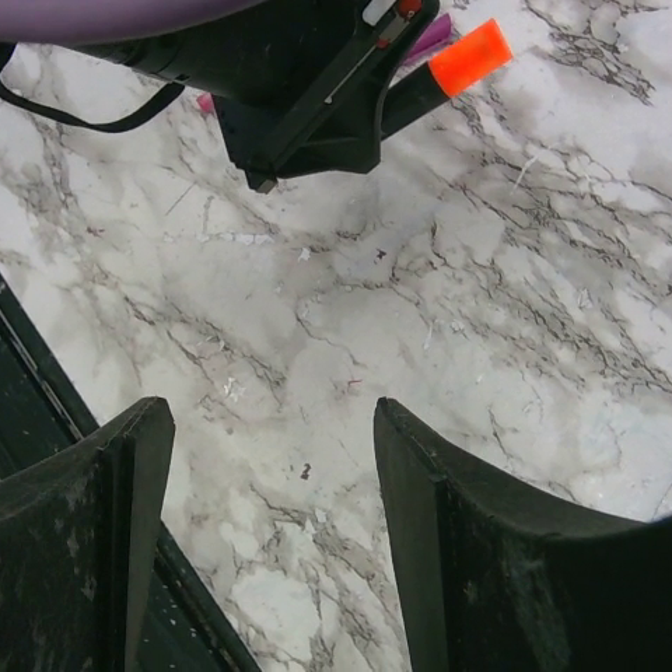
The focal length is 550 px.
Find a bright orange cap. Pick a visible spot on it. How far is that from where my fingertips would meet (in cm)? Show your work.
Where the fingertips would meet: pixel (269, 412), depth ~ 14.9 cm
Bright orange cap: pixel (480, 52), depth ~ 24.7 cm
Forward = object depth - fingertip depth = 24.7 - 14.9 = 9.8 cm
Right of the fingertips ~ 9.2 cm
Down from the fingertips ~ -15.0 cm
Total distance = sqrt(forward**2 + right**2 + down**2) = sqrt(9.8**2 + 9.2**2 + (-15.0)**2) = 20.1 cm
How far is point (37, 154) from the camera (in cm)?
40.6
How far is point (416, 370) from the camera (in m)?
0.317
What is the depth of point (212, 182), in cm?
36.6
